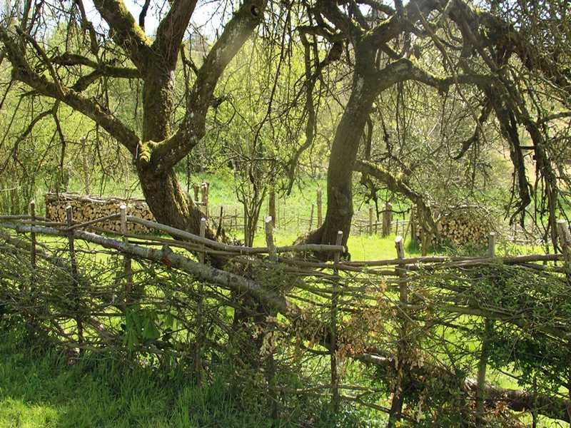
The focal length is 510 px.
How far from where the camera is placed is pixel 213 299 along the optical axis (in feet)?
11.8

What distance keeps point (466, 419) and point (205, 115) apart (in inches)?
115

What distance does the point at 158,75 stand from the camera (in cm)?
446

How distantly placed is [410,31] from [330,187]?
4.73 ft

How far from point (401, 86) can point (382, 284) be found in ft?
8.11

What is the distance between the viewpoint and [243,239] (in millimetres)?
16000

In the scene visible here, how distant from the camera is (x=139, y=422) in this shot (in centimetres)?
306

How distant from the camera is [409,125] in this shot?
229 inches

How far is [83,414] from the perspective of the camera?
3.13 metres

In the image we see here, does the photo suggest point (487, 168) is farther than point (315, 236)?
Yes

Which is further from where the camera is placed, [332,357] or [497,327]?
[332,357]

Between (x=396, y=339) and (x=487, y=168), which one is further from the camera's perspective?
(x=487, y=168)

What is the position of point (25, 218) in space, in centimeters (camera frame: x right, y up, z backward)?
(-233, -4, -454)

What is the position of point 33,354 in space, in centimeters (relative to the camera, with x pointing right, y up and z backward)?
(-199, -112, -401)

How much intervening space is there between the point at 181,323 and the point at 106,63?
2.87 metres

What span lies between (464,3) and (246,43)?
2628 millimetres

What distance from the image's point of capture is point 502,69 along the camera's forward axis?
3.42 metres

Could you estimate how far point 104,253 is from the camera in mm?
3900

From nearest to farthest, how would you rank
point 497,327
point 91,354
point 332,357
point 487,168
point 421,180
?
1. point 497,327
2. point 332,357
3. point 91,354
4. point 421,180
5. point 487,168

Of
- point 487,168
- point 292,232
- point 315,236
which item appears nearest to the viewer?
point 315,236

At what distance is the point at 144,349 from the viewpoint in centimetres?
368

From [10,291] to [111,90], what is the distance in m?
2.69

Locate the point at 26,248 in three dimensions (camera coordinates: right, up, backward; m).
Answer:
(-2.29, -0.31, -4.48)
